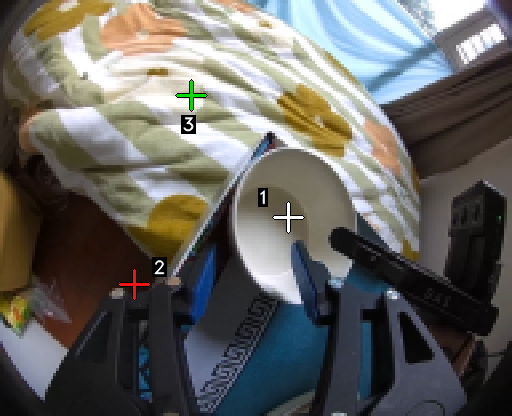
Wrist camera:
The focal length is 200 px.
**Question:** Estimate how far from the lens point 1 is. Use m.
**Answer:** about 0.181m

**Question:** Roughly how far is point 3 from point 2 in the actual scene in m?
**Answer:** about 0.724m

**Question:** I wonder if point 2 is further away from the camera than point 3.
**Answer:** yes

